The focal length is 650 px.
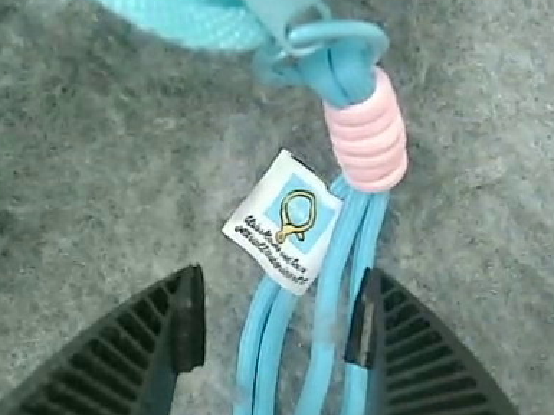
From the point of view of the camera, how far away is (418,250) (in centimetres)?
19.6

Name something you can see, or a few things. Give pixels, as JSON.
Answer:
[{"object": "pull cord", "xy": [367, 137]}]

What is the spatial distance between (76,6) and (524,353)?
0.17m

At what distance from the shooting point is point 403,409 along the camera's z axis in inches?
3.76

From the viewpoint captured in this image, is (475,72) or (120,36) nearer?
(120,36)

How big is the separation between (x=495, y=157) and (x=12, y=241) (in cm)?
14.7

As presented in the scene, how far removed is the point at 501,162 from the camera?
207mm

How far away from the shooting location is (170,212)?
0.18 m

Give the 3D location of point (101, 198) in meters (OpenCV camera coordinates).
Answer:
(-0.050, -0.003, 0.182)

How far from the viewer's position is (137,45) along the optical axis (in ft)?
0.63

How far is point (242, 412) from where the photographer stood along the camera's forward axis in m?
0.18

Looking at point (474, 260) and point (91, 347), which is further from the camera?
point (474, 260)

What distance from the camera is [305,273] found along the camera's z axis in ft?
0.61

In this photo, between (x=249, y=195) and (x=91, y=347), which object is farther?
(x=249, y=195)

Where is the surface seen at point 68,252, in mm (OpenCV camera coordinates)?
(-57, 12, 178)

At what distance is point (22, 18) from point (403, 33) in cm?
11.8

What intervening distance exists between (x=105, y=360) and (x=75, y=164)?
0.09m

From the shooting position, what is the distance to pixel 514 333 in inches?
7.70
